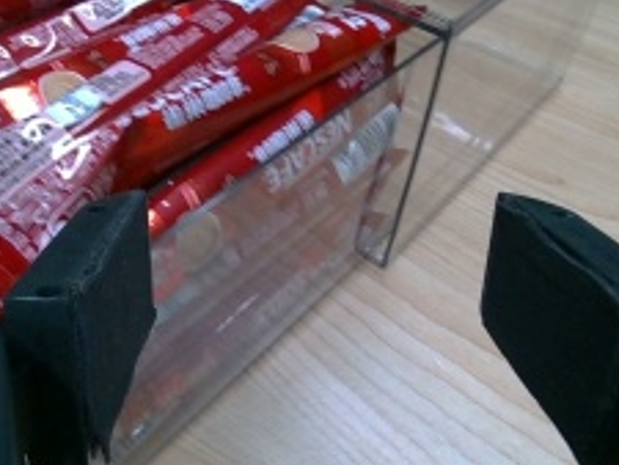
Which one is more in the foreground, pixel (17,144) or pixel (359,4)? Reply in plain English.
Comparing pixel (17,144) with pixel (359,4), the nearer to the camera is pixel (17,144).

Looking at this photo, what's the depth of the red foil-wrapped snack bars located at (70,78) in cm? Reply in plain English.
The red foil-wrapped snack bars located at (70,78) appear at a camera distance of 15.6 cm.

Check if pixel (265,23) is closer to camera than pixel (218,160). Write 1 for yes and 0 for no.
0

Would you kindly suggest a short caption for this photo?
Red packets in a clear container

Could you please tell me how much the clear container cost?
I'm sorry, but the photo doesn't show what the container cost.

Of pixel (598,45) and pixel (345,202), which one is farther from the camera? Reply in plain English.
For pixel (345,202) versus pixel (598,45), the deeper object is pixel (598,45).

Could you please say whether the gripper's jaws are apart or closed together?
The gripper's two dark jaws are apart, with a wide gap between them.

